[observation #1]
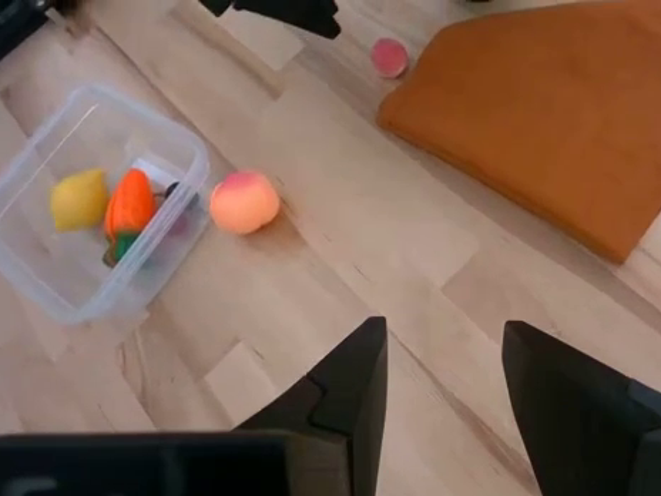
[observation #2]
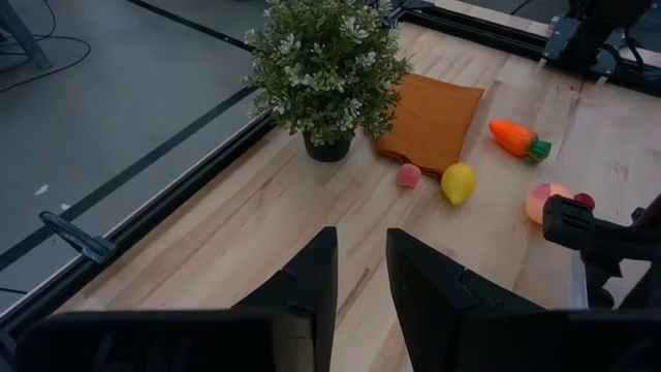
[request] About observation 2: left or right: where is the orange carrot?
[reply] Right.
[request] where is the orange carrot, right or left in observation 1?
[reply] Left.
